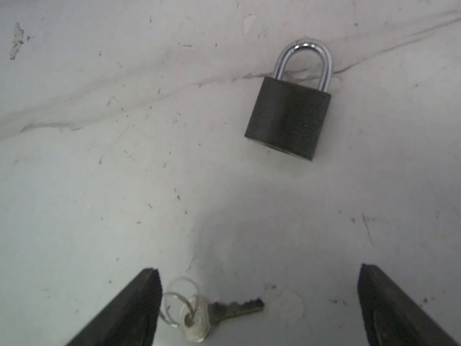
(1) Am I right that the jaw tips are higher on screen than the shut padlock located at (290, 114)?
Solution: No.
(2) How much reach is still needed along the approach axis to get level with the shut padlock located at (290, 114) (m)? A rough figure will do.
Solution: The axial distance from the jaws to the shut padlock located at (290, 114) is 0.04 m.
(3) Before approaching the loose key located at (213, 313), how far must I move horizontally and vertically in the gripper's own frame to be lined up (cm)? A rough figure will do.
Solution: The sideways and vertical offset from the gripper's axis to the loose key located at (213, 313) is 2 cm to the left and 3 cm down.
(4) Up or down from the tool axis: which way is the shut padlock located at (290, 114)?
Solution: To aim directly at the shut padlock located at (290, 114), the end effector must shift, in its own frame, up.
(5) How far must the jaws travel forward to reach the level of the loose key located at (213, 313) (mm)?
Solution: For the fingertips to be even with the loose key located at (213, 313), the arm must advance 5 mm.
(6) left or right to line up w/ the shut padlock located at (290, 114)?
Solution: The side of the gripper that the shut padlock located at (290, 114) is on is the right.
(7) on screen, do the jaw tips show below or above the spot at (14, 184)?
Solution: In the image, the jaw tips are below the spot at (14, 184).
